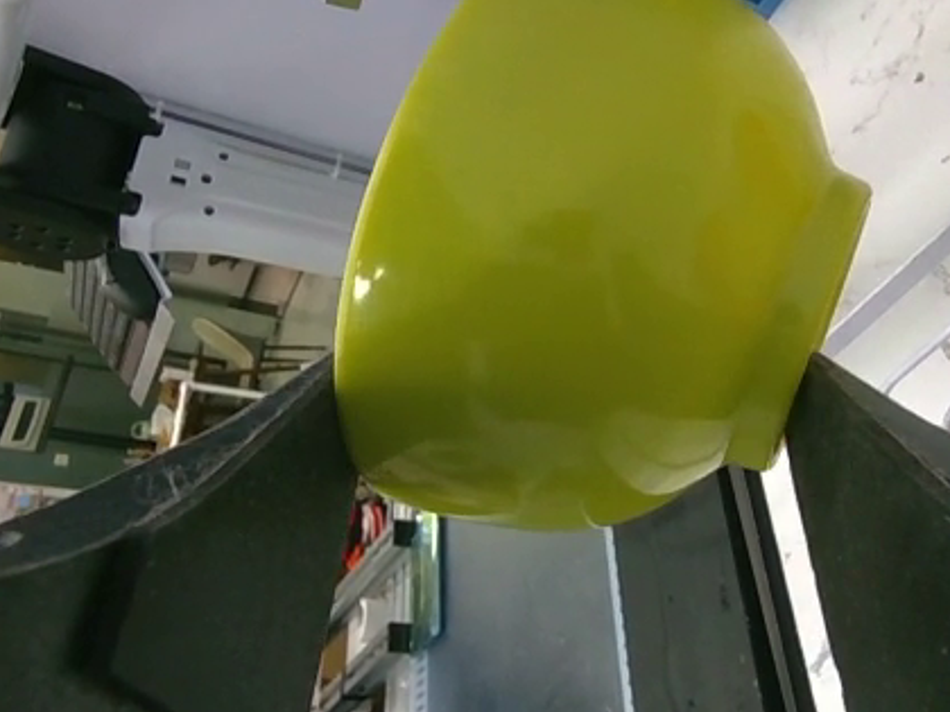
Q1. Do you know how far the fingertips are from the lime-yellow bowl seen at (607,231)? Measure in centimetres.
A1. 4.1cm.

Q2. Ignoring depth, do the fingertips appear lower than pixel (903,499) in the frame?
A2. No.

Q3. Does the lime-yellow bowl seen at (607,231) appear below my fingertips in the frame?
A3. No.

